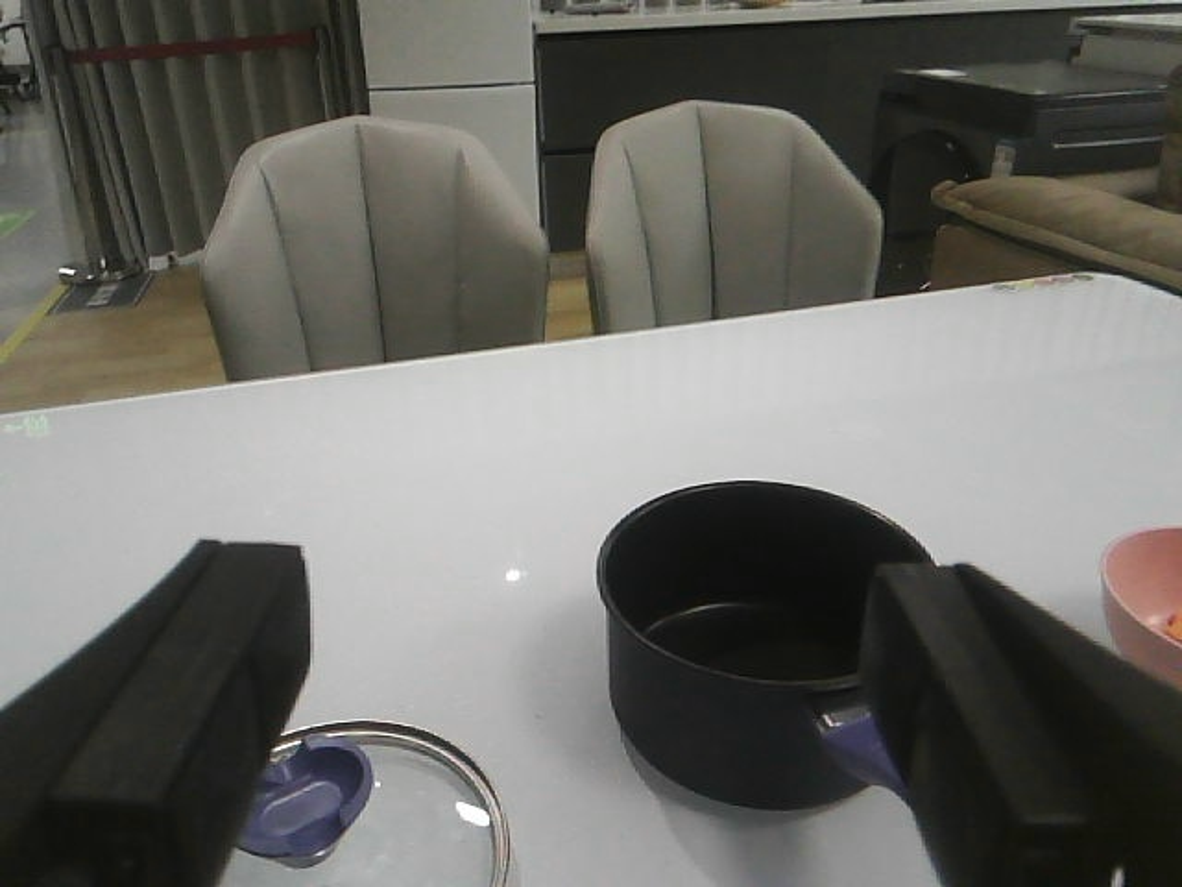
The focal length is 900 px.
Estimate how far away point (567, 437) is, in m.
0.773
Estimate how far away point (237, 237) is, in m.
1.230
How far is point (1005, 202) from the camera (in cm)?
176.2
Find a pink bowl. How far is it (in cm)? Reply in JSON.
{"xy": [1142, 562], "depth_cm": 50.9}
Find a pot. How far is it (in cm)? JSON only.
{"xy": [735, 581], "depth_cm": 54.4}
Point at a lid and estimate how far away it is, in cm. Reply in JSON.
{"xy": [362, 802], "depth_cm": 37.7}
